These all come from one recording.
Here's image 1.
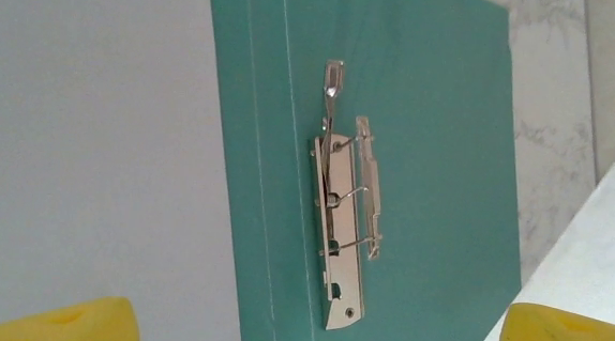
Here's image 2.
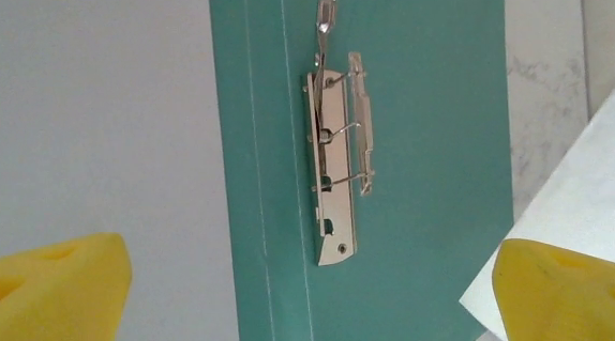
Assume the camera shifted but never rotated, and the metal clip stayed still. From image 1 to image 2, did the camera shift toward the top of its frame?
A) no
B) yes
A)
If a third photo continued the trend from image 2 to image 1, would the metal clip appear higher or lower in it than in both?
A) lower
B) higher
A)
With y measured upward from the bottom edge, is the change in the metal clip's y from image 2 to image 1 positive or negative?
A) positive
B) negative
B)
